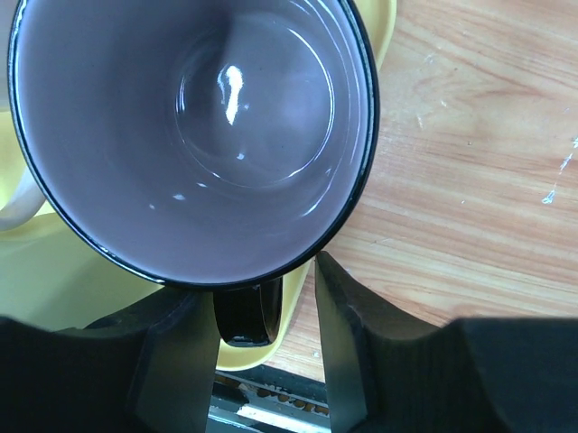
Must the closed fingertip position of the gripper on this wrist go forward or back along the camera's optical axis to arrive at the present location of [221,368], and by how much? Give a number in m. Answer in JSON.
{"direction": "forward", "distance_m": 0.052}

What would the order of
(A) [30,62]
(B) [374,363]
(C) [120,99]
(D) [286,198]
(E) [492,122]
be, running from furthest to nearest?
(E) [492,122] > (D) [286,198] > (C) [120,99] > (A) [30,62] > (B) [374,363]

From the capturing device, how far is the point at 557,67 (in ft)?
0.481

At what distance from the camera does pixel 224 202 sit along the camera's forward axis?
0.441 feet

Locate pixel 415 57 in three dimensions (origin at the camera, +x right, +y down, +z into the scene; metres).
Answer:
(0.056, -0.068, 0.151)

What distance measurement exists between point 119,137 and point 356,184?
7.8 centimetres

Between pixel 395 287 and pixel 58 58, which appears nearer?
pixel 58 58

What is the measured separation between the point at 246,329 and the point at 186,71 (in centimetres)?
10.4

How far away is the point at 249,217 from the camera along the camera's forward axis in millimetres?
123

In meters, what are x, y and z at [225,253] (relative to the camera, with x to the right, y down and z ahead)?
(-0.018, 0.011, 0.101)

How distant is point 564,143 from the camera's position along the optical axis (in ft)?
0.513

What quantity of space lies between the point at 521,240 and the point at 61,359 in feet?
0.638

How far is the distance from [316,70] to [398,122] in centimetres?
4.6

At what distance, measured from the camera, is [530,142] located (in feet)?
0.517

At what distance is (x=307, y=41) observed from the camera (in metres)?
0.137

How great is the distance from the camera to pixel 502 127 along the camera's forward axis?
15.6 centimetres

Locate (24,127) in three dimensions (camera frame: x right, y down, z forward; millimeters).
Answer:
(-64, -21, 85)

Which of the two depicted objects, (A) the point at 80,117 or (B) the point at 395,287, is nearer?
(A) the point at 80,117

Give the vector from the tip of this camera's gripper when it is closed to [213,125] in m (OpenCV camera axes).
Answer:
(-0.025, -0.058, 0.004)

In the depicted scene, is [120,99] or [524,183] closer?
[120,99]

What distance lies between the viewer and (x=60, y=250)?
0.429ft

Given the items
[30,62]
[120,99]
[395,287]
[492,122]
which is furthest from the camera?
[395,287]

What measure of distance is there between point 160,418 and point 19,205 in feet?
0.329

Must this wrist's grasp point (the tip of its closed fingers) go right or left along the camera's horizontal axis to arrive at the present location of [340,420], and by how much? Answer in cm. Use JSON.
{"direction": "right", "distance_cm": 2.0}

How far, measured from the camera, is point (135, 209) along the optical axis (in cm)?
10.5

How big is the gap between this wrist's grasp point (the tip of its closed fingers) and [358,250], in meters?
0.055

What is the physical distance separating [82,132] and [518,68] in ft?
0.555
